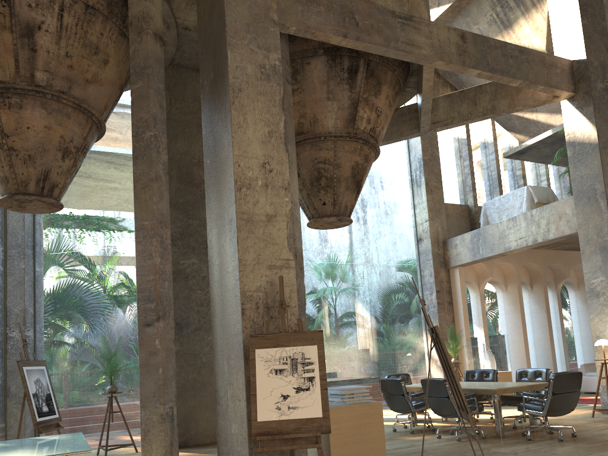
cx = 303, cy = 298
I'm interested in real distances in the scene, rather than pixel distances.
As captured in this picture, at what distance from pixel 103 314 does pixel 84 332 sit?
2191 millimetres

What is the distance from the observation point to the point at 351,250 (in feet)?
168

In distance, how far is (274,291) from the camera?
5354 mm

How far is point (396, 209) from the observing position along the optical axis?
5708 cm

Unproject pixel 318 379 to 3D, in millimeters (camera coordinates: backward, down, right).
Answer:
(-4731, 730, 132)

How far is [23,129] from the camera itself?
668 centimetres

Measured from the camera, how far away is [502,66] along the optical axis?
863 centimetres

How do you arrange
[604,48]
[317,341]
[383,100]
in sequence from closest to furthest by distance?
[317,341]
[383,100]
[604,48]

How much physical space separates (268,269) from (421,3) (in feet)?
19.5

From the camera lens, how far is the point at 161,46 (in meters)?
6.88

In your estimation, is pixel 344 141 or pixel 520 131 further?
pixel 520 131

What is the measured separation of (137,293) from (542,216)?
818cm

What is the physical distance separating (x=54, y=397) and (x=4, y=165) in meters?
3.37

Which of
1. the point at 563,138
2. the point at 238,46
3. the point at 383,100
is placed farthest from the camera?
the point at 563,138

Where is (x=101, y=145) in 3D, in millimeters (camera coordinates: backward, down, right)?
(-45723, -13441, -17716)

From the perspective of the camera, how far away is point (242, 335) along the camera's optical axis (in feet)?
16.9

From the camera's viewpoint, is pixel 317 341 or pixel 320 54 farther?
pixel 320 54

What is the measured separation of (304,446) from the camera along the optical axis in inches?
176

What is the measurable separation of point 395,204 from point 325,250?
10.4 metres

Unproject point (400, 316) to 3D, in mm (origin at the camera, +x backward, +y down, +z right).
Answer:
(-55497, 1873, 10262)

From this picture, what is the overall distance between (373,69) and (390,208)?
4976cm

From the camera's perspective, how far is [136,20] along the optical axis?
6.73 metres

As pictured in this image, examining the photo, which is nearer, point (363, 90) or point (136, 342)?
point (363, 90)
